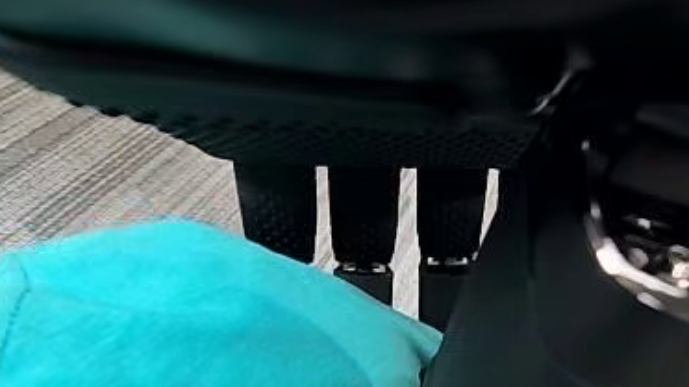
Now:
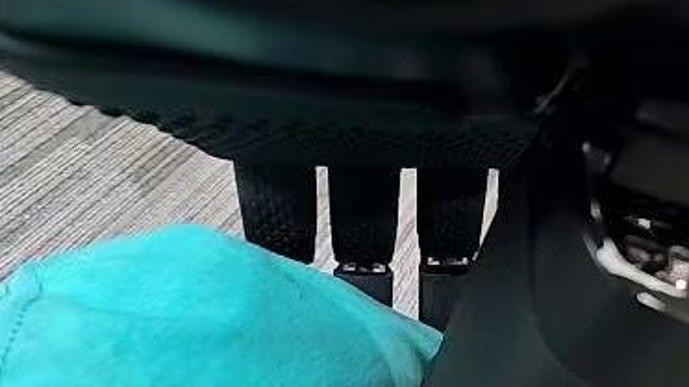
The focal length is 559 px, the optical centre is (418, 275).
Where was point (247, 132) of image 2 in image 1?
on the gripper
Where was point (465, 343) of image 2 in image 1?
on the gripper
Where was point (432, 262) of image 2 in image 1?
on the gripper
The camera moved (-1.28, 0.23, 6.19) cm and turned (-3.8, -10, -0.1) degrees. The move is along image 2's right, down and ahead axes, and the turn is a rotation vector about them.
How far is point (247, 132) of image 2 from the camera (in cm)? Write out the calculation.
In image 1: it moves with the camera, so can't triangulate
Depth ≈ 7.3 cm
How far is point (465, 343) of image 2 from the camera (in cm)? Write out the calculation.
In image 1: it moves with the camera, so can't triangulate
Depth ≈ 6.6 cm
